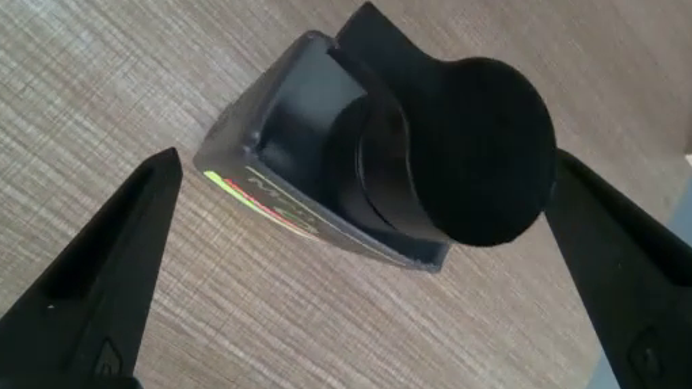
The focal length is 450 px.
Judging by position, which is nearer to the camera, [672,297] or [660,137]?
[672,297]

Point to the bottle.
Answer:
(319, 171)

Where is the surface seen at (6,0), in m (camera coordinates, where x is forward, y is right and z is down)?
(0.145, -0.118, -0.068)

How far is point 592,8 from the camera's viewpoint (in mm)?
264

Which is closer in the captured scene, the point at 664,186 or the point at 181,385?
the point at 181,385

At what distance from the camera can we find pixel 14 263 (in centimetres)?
15.1

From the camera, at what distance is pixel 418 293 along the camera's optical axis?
0.720ft

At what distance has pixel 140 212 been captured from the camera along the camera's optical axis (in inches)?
3.60

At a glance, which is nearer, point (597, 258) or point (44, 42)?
point (597, 258)

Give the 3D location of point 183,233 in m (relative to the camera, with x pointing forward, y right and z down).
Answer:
(0.176, -0.066, 0.016)

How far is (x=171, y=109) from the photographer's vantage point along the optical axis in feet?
0.553

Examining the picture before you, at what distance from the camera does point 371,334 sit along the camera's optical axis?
21.0 cm

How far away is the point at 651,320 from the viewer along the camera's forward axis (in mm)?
81

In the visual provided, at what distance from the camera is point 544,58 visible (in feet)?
0.816

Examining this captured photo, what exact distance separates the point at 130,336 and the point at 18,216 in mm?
101

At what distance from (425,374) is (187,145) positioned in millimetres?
157

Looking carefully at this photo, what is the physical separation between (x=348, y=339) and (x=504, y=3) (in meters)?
0.189

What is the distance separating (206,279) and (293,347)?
50 millimetres
